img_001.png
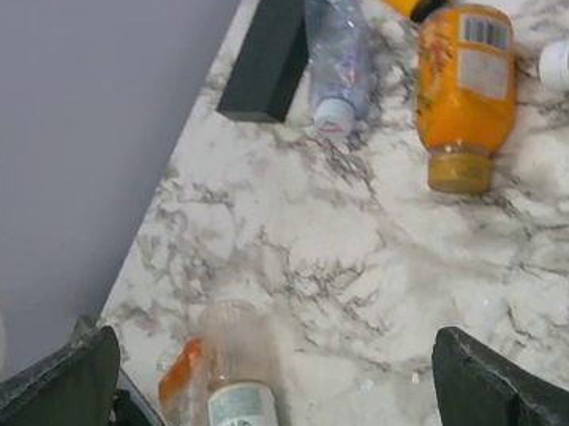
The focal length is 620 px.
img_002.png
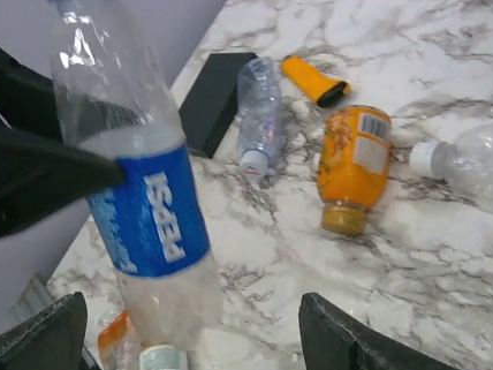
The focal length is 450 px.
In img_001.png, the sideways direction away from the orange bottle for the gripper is left.
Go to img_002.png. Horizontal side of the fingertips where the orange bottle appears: right
